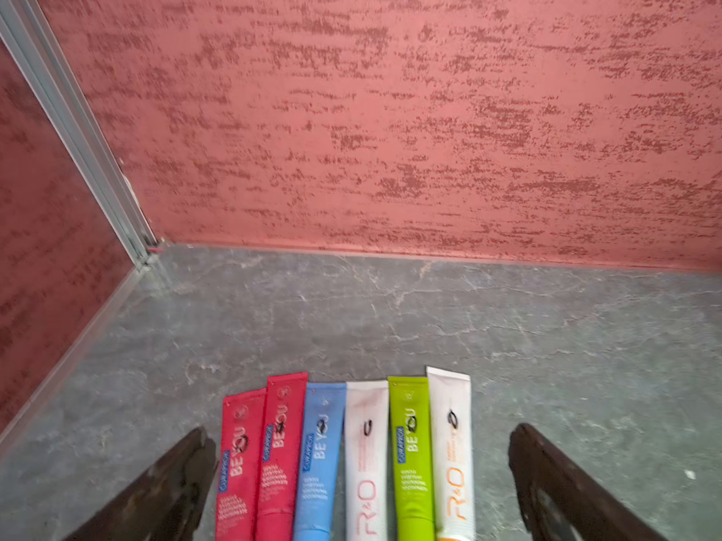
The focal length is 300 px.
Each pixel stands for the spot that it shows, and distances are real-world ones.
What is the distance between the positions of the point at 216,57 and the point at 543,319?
1.716 feet

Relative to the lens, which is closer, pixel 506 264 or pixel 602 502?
pixel 602 502

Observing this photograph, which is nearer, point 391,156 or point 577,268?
point 391,156

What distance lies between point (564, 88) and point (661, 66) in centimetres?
9.8

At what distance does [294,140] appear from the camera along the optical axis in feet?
1.35

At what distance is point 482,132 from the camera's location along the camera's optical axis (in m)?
0.39

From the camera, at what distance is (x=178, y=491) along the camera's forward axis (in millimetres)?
79

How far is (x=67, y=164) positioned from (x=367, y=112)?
0.40 meters

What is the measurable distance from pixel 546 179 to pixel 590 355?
22.7 centimetres

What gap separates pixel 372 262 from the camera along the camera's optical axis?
493 mm

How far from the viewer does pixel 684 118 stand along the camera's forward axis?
1.210 ft

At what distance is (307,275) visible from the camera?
46.6 centimetres

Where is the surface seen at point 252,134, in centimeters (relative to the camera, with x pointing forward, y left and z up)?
(41.1, 14.8, 17.3)

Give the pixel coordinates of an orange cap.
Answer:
(455,539)

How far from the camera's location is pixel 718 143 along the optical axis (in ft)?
1.26

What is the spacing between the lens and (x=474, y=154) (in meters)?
0.41

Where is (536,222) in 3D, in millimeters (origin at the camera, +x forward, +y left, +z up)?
(474, -274, 71)
